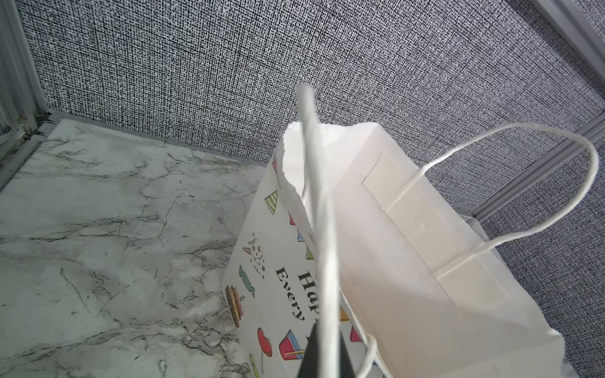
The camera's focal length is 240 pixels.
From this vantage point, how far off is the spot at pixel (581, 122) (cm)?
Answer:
58.5 centimeters or so.
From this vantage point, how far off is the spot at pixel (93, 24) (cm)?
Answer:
37.5 centimeters or so.
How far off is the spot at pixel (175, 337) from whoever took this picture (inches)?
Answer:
Its depth is about 11.2 inches.
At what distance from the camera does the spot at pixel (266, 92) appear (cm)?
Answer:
I'd say 46.4 centimeters.
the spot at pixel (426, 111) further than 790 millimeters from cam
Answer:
No.
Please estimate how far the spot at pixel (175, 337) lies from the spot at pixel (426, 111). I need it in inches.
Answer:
Straight line: 23.2 inches.
